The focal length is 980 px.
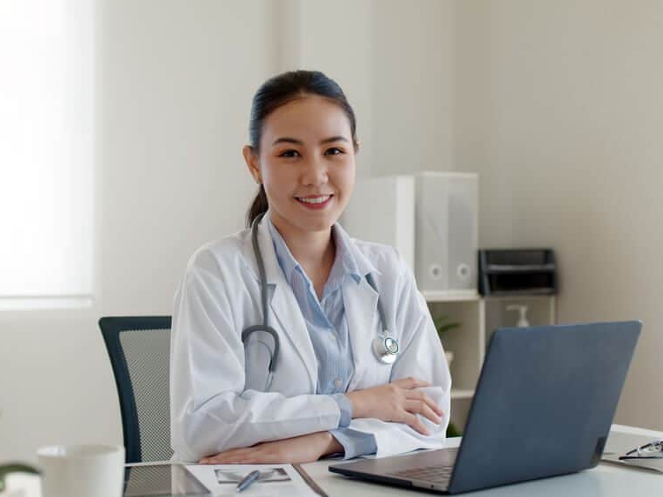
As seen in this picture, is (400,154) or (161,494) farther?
(400,154)

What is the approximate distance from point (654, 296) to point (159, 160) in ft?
6.07

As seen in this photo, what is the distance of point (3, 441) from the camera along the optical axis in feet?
11.2

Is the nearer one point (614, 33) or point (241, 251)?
point (241, 251)

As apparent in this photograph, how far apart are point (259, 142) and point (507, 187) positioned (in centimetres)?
229

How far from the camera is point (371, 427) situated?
1662mm

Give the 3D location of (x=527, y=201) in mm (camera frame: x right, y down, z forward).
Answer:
(789, -188, 3945)

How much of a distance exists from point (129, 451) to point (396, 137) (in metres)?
2.43

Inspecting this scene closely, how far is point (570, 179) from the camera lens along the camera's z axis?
3729 mm

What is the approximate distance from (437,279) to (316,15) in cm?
114

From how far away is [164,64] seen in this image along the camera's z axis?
3.67 m

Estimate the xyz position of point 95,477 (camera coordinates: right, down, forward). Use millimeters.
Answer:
(-231, 224, 951)

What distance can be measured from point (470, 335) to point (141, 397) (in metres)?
2.02

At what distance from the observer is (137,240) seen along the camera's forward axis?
363 centimetres

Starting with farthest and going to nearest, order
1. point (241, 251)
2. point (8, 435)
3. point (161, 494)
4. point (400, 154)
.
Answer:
point (400, 154)
point (8, 435)
point (241, 251)
point (161, 494)

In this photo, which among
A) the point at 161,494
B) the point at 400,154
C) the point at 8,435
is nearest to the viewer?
the point at 161,494

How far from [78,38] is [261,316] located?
2.14 metres

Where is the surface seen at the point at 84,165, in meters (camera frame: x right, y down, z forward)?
(-0.90, -0.30, 3.55)

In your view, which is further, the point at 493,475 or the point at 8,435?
the point at 8,435

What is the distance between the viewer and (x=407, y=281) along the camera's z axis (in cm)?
200

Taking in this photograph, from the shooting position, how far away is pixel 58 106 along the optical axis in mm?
3507

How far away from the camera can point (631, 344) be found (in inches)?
56.2

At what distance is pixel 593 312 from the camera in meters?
3.63
